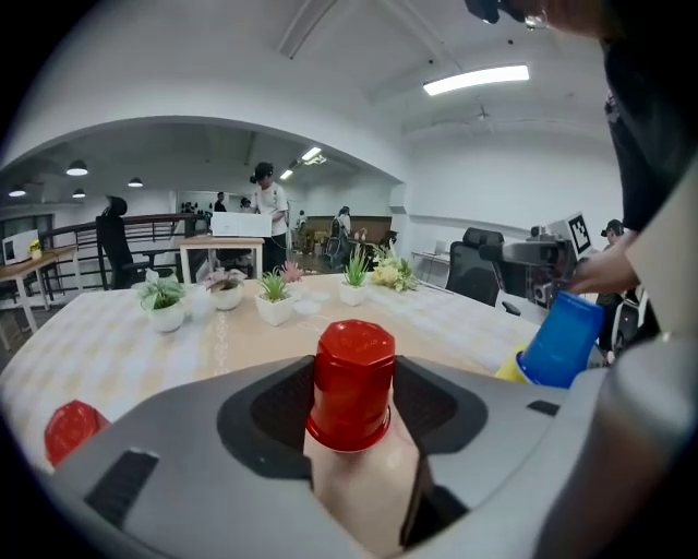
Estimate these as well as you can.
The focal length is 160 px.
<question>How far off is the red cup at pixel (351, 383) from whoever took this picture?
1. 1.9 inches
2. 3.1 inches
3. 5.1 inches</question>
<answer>2. 3.1 inches</answer>
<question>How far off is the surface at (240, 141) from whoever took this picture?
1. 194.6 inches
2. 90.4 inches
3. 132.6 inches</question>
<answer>3. 132.6 inches</answer>
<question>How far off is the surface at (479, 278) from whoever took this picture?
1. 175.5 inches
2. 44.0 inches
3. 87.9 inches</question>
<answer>2. 44.0 inches</answer>
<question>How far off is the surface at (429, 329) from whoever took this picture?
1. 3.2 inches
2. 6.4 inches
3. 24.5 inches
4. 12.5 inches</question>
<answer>4. 12.5 inches</answer>
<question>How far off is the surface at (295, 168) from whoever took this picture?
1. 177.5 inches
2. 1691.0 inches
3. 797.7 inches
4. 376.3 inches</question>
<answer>1. 177.5 inches</answer>
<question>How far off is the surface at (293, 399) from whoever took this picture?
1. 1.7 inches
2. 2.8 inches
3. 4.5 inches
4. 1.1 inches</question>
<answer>2. 2.8 inches</answer>
